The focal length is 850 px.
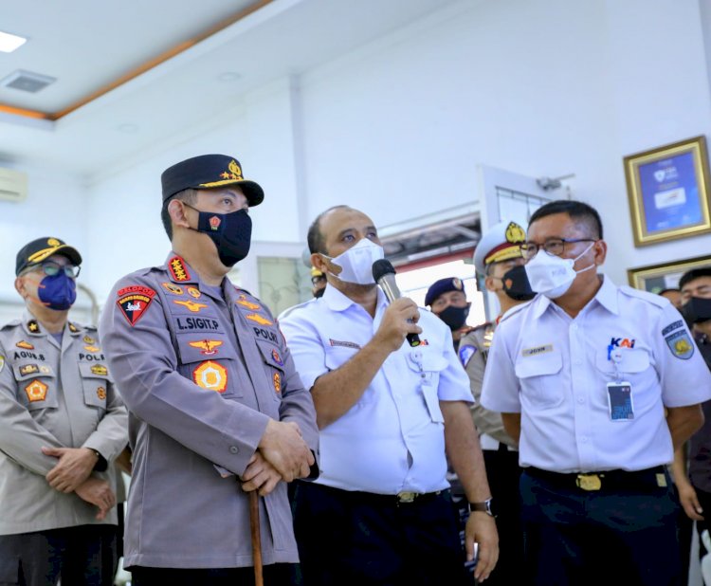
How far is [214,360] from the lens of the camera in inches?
67.8

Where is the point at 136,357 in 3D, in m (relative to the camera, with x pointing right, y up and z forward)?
(-0.42, -0.13, 1.63)

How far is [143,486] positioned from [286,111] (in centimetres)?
555

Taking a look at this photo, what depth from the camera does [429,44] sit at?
19.6ft

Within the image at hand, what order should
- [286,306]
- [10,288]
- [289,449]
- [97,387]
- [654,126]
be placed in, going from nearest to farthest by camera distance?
[289,449], [97,387], [654,126], [286,306], [10,288]

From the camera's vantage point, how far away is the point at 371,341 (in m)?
2.11

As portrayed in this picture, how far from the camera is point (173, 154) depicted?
26.5 ft

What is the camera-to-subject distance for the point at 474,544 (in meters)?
2.23

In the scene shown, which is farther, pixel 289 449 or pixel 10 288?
pixel 10 288

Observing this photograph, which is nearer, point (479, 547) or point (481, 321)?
point (479, 547)

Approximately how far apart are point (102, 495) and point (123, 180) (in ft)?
20.5

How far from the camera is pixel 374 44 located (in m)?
6.34

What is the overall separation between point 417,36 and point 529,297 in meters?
3.33

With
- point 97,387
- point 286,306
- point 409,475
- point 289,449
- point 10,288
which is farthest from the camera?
point 10,288

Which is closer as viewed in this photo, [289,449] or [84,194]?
[289,449]

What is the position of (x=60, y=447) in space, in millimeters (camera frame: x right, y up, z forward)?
(-974, -508, 2791)

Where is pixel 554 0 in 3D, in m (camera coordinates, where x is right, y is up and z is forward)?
(1.24, 1.82, 5.26)

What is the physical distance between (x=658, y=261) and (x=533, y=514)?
268 cm

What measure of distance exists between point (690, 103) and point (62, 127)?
549 cm

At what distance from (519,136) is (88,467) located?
3.58 m

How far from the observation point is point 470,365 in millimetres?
3270

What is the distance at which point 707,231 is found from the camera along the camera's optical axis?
4461mm

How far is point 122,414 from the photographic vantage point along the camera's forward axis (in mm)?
3006
